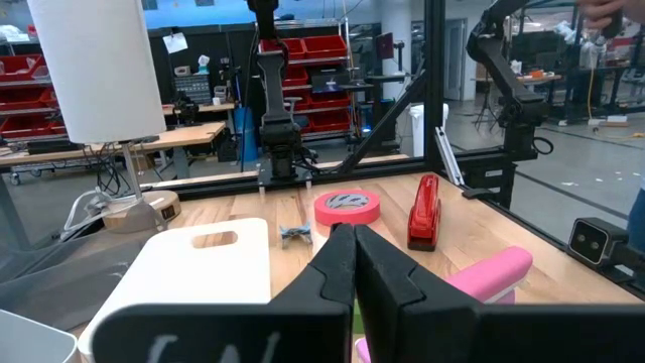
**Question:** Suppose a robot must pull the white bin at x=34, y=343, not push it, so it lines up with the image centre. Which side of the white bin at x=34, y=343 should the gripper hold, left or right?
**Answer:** right

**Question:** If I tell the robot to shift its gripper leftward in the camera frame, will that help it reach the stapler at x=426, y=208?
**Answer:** no

